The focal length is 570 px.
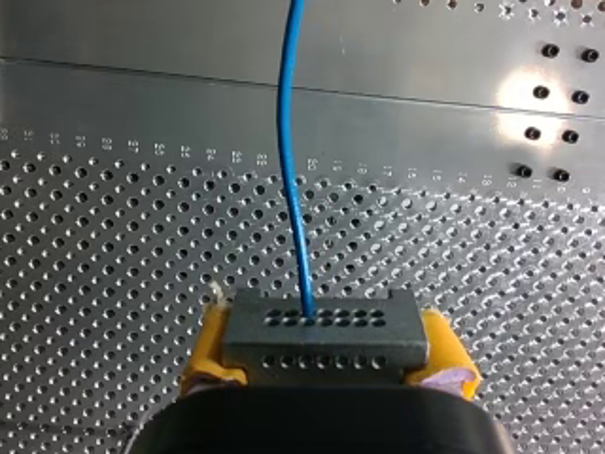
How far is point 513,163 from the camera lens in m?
0.445

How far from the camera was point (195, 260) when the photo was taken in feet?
1.553

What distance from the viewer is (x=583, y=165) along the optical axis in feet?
1.459

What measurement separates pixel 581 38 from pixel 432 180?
0.482ft

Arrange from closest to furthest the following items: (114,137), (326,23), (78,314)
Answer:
1. (326,23)
2. (114,137)
3. (78,314)

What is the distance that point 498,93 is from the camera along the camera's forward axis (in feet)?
1.412

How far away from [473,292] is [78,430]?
376 millimetres

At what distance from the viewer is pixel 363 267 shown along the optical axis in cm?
47.3

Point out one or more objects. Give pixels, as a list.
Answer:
- grey connector [324,335]
- cable [292,169]

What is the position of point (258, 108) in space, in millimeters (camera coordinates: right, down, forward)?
(-34, -90, 437)

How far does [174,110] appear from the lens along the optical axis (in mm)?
439

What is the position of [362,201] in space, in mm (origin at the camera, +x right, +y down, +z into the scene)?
(48, -21, 459)

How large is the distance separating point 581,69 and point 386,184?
166 mm

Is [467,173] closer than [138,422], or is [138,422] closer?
[467,173]

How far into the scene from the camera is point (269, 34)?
0.422 metres

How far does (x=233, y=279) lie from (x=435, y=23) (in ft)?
0.835

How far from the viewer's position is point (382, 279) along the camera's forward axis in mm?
476

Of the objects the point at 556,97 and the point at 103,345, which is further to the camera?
the point at 103,345
